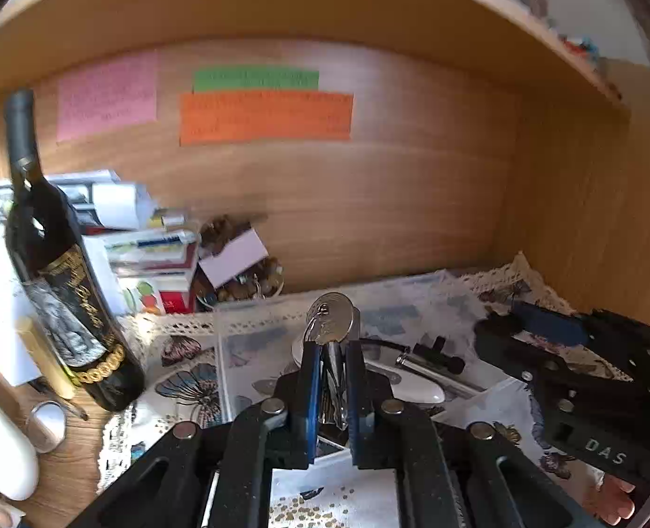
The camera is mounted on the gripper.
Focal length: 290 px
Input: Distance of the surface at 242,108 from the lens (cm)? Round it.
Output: 29 cm
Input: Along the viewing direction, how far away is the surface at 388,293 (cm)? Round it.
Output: 39 cm
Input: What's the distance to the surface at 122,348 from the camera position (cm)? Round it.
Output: 21 cm
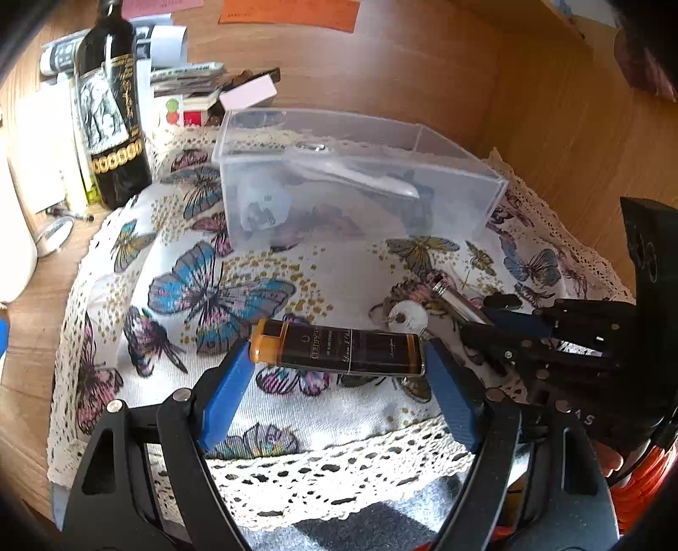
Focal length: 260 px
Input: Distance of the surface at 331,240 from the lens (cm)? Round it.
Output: 20 cm
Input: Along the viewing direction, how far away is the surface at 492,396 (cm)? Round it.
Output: 7 cm
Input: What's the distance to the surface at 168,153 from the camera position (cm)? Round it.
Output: 24 cm
